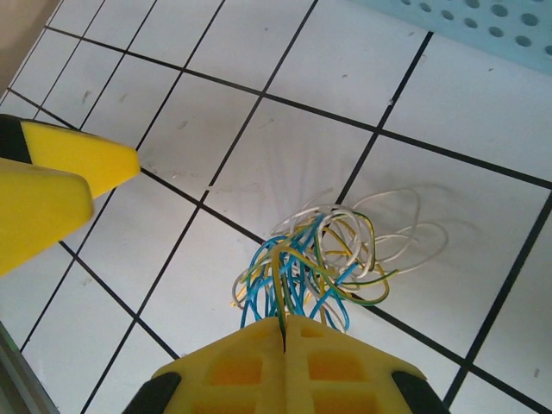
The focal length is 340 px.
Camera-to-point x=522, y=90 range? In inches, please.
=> About 7.5 inches
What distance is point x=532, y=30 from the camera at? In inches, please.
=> About 6.5 inches
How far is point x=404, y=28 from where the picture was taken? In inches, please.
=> About 9.1 inches
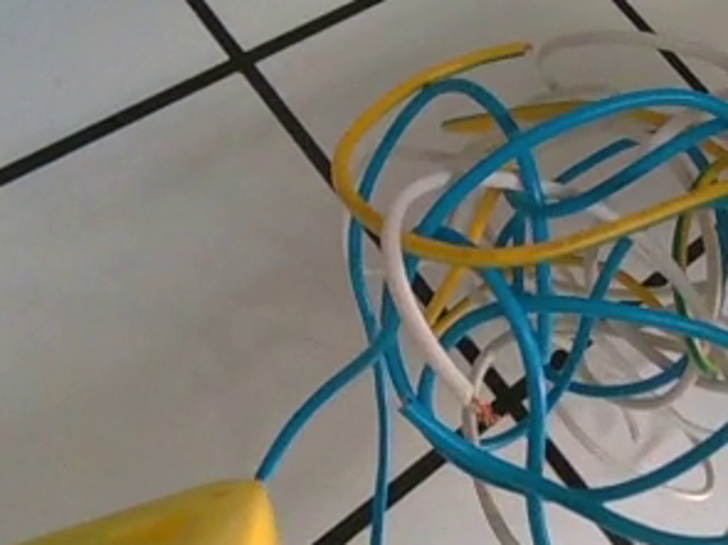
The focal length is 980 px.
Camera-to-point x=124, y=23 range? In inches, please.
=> About 9.2 inches
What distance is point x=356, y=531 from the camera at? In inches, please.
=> About 7.7 inches
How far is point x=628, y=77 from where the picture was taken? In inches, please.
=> About 9.8 inches
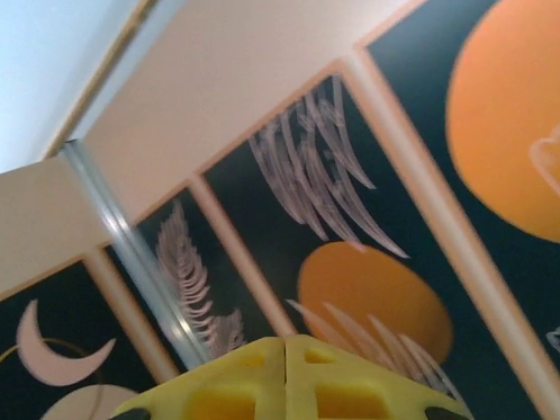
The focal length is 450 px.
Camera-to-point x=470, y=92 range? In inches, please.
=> About 17.4 inches
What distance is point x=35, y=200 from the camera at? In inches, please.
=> About 32.3 inches
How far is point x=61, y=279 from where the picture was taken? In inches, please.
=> About 31.8 inches
